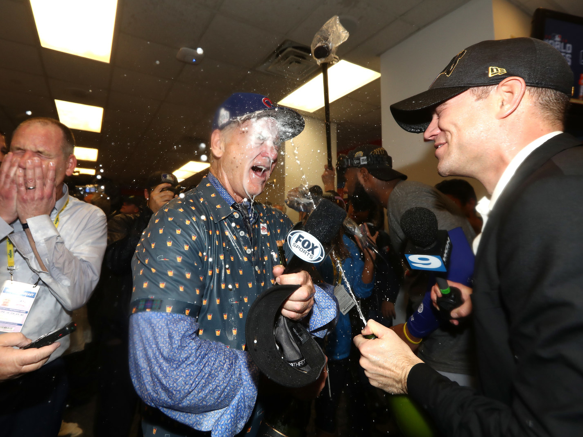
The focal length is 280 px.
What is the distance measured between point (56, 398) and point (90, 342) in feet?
2.29

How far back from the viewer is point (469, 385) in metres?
1.59

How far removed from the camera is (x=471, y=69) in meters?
0.99

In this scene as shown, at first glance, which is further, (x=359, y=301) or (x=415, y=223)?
(x=359, y=301)

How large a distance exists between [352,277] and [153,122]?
7.15 ft

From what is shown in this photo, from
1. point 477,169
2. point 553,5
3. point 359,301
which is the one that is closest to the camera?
point 477,169

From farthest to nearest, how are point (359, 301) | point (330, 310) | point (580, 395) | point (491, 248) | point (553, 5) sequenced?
point (553, 5), point (359, 301), point (330, 310), point (491, 248), point (580, 395)

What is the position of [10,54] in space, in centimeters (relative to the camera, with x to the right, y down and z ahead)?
(-201, -117, 201)

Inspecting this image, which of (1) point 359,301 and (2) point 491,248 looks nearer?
(2) point 491,248

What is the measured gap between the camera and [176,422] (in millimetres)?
1040

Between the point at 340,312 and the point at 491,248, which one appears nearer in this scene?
the point at 491,248

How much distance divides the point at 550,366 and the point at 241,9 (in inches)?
120

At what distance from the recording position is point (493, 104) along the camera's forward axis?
963 millimetres

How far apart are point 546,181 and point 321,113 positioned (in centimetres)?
279

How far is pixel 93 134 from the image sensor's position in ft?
7.13

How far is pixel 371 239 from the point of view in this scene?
8.55ft

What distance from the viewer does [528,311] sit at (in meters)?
0.61

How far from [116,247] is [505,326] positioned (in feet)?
7.42

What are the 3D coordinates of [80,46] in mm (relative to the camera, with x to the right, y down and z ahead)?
(-1792, -1455, 2387)

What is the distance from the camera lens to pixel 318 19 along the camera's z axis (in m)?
2.72

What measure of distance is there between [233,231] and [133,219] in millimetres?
1479

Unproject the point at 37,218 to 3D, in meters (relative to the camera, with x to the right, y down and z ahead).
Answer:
(-1.07, 0.00, 1.18)

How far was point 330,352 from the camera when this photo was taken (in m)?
2.30
